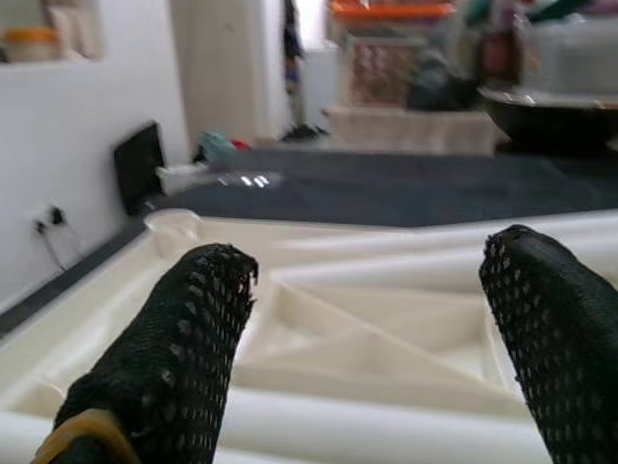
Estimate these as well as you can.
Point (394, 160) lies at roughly 0.857 m from the camera.
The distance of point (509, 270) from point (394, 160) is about 0.791 m.
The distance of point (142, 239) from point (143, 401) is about 0.427 m.
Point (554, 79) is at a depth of 0.899 m.
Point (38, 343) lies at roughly 0.322 m from the camera.
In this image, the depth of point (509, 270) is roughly 0.088 m.
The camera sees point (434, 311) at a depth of 0.327 m.
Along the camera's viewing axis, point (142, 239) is 0.463 m out.
